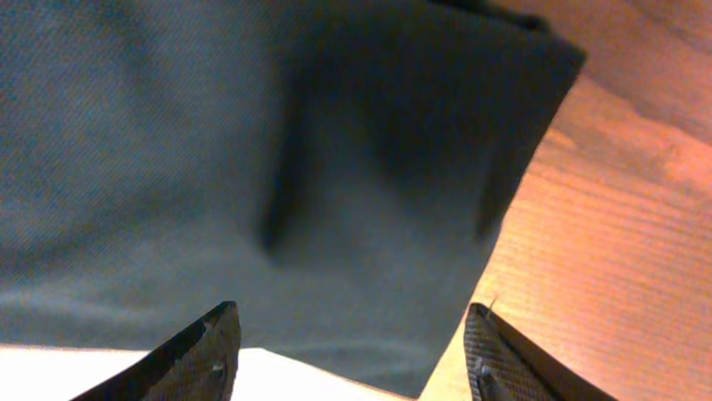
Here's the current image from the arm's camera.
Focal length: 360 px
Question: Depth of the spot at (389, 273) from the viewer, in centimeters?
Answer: 16.4 centimeters

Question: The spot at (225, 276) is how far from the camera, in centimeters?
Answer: 16.0 centimeters

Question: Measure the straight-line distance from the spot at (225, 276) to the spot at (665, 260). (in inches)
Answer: 7.8 inches

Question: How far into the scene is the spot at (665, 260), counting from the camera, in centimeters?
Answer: 16.2 centimeters

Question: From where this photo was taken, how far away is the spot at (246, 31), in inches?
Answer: 4.8 inches

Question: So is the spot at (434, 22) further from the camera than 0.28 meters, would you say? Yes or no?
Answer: no

